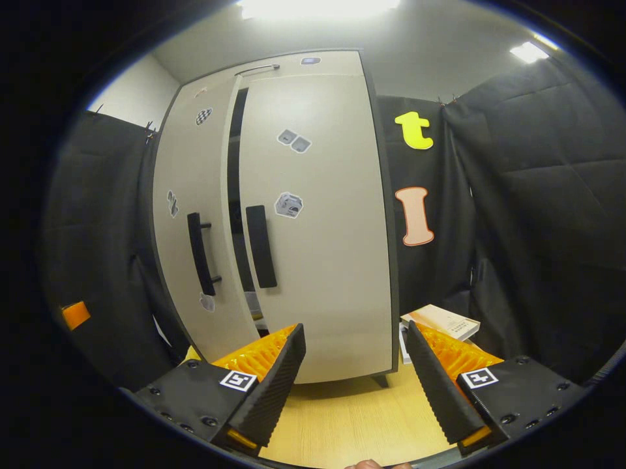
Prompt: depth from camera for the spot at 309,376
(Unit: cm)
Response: 36.9 centimeters from the camera.

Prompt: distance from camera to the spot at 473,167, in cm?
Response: 72.6 centimeters, roughly.

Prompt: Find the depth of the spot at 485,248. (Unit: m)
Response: 0.757 meters, roughly.

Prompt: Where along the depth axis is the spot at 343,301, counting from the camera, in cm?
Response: Close to 35.1 centimeters.

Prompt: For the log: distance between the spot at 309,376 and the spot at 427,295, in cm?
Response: Around 81.6 centimeters.

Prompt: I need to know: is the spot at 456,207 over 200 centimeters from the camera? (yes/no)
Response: No.

